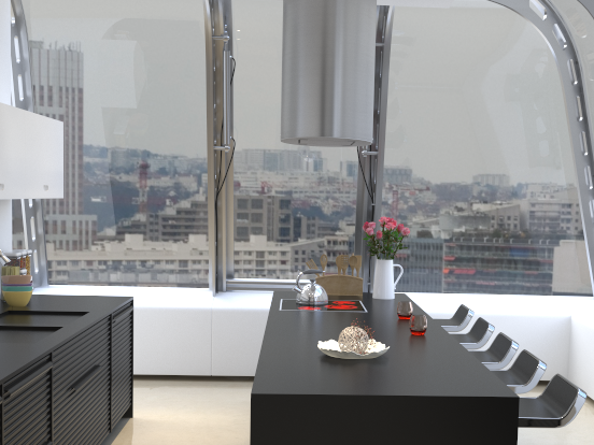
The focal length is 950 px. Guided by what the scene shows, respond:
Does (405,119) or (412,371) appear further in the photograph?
(405,119)

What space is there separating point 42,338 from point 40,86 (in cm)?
364

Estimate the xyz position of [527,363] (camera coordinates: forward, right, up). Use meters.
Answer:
(4.47, 1.10, -0.68)

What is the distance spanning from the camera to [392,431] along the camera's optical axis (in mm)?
3508

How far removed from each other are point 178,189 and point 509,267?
118 inches

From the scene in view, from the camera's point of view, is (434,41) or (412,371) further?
(434,41)

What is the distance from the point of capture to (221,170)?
26.8ft

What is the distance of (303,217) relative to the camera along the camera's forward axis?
8.32m

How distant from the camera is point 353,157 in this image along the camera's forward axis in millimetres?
8155

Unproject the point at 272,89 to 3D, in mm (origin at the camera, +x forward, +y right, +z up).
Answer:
(7986, -192, 1087)

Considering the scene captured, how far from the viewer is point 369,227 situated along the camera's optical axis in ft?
22.5

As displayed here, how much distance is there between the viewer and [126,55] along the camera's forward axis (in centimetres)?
791

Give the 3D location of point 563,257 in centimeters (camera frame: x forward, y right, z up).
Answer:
(841, 239, -31)

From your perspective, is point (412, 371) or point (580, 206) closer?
point (412, 371)

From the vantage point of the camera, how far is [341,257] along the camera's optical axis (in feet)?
23.3

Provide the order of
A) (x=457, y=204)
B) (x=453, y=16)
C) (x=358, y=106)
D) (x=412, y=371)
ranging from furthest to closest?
(x=457, y=204) > (x=453, y=16) > (x=358, y=106) > (x=412, y=371)

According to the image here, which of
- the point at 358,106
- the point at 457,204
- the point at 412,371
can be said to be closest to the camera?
the point at 412,371

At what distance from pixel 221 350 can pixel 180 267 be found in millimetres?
905

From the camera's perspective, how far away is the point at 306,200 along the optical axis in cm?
827

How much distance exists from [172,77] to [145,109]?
35 cm

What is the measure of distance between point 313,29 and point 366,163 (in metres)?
2.29

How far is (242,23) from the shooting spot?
7.76m

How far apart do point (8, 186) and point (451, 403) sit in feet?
9.88
